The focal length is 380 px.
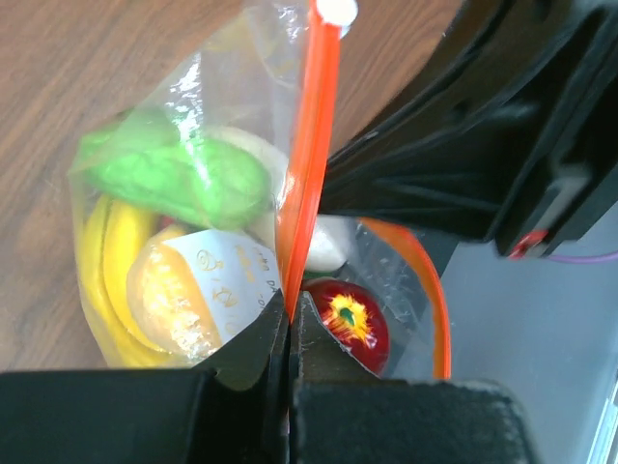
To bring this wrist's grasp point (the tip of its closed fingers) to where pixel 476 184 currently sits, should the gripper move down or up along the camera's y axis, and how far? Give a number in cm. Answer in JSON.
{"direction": "up", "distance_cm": 4.4}

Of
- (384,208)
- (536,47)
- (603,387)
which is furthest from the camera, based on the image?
(603,387)

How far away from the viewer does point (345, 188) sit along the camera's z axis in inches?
6.05

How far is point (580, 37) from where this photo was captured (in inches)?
3.47

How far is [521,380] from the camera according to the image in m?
0.48

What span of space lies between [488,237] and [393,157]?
5.4 cm

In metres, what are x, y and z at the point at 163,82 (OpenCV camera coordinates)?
(-0.121, -0.121, 0.298)

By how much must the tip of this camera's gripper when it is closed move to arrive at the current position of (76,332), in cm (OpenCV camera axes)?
(-16.6, 4.6, 12.4)

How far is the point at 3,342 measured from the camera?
0.831 feet

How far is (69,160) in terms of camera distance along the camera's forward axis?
27.2 cm

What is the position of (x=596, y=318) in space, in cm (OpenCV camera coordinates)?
(42.4, 12.6, 56.2)

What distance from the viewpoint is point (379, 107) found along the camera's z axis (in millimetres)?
400

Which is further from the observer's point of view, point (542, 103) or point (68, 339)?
point (68, 339)

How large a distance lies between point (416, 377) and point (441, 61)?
0.35 m

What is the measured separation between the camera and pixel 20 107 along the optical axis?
0.856ft

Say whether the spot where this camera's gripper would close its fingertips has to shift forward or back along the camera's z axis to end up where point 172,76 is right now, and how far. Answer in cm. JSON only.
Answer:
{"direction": "forward", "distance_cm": 15.2}

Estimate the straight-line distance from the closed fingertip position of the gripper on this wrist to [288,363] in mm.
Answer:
66

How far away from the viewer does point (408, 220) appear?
16.2 cm

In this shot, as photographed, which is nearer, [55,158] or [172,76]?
[55,158]

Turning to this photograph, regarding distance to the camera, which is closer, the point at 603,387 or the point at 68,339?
the point at 68,339

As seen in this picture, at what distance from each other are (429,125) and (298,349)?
3.22 inches

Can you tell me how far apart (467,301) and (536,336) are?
0.465 feet

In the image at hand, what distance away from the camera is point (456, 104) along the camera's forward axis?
11.5 cm

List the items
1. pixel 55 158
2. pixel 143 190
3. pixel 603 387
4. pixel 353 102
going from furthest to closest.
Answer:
pixel 603 387, pixel 353 102, pixel 55 158, pixel 143 190

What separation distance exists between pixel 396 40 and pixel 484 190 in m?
0.34

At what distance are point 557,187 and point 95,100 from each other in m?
0.31

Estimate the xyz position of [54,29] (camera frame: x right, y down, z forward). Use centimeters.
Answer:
(-19.0, -14.9, 27.1)
